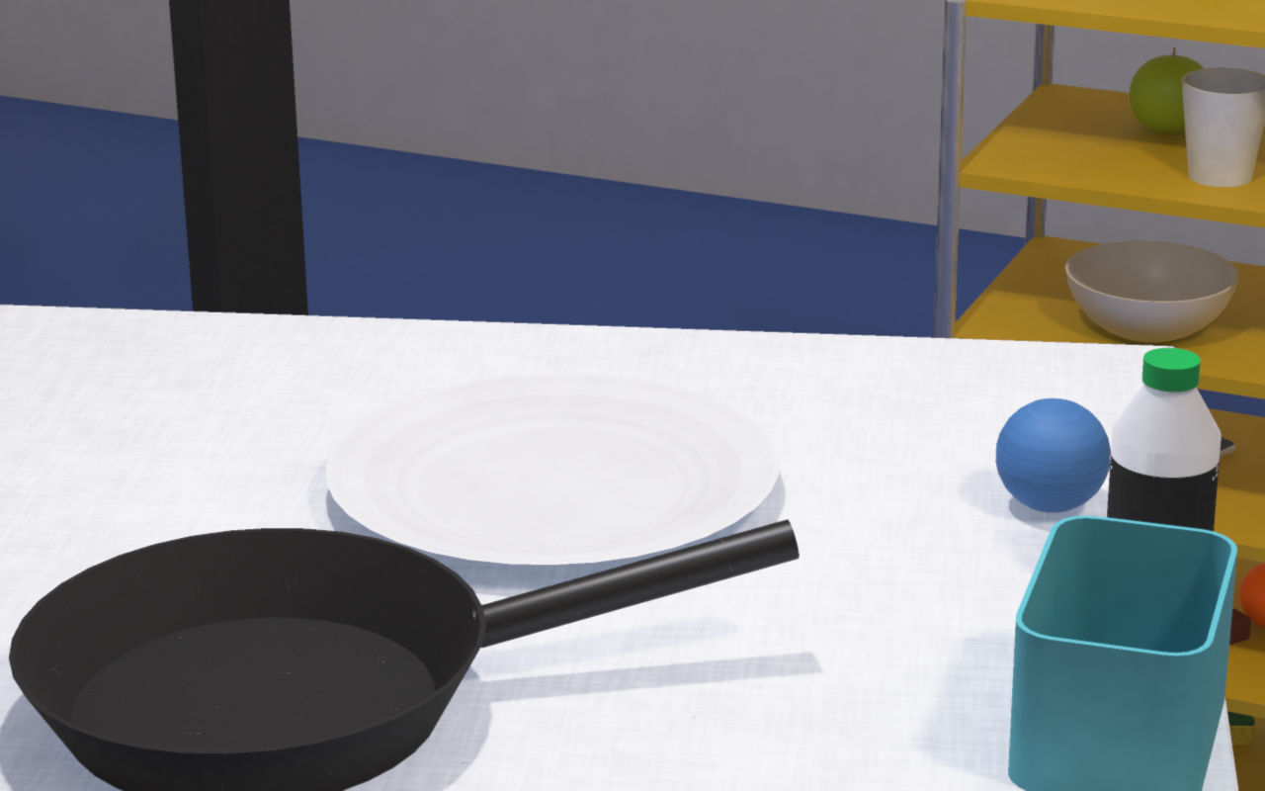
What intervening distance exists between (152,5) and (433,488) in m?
3.658

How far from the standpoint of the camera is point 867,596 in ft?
5.168

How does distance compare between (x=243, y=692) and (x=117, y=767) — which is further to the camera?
(x=243, y=692)

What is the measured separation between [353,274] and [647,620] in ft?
9.943

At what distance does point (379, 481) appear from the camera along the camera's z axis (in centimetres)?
169.2

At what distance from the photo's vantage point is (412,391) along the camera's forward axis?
1.843 m

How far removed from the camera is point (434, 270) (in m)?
4.545

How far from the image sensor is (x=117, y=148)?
511.8 centimetres

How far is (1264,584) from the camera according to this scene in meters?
2.993

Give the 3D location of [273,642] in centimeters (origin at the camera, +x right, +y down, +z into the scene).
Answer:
(-19.2, 13.2, 152.6)

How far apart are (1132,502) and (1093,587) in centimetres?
7.1

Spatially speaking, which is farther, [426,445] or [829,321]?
[829,321]

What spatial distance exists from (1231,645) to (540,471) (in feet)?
4.795

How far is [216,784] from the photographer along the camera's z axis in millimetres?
1362

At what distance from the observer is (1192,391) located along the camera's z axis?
4.987ft

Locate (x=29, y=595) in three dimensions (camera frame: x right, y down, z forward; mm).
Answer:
(-335, 111, 1586)

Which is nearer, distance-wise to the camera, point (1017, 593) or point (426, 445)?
point (1017, 593)
